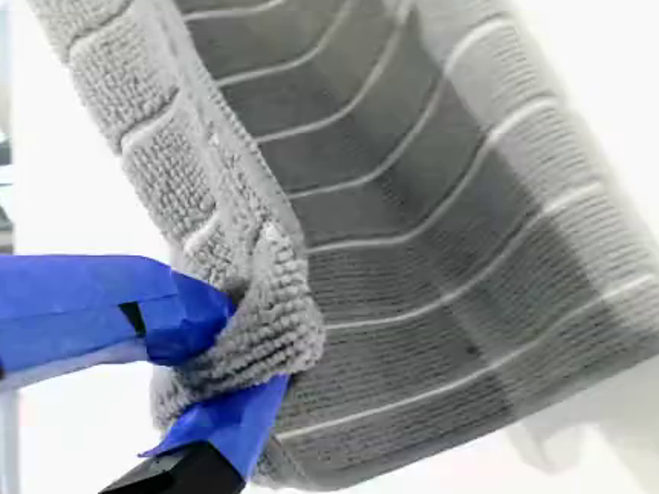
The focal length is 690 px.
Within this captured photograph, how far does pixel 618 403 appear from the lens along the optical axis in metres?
0.170

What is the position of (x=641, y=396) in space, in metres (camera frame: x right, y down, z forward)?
(0.076, 0.036, 0.166)

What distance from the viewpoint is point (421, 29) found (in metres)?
0.191

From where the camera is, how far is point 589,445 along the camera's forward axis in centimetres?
17.7

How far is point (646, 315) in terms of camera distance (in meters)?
0.154

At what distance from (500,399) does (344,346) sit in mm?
42

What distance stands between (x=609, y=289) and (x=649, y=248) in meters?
0.015

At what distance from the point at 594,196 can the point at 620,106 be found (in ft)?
0.076

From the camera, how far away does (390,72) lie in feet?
0.653

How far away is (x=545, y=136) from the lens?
167 millimetres

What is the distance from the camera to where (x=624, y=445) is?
171 millimetres

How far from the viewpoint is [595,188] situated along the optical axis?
16.2cm

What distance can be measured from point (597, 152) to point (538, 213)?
21 mm

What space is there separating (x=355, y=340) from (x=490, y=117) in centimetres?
6.5

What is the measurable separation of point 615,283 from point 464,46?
0.071 m

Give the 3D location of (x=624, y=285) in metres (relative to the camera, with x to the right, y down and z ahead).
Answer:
(0.066, 0.009, 0.155)

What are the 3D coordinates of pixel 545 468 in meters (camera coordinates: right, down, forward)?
(0.058, 0.060, 0.185)

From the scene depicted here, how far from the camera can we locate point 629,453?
0.170 meters
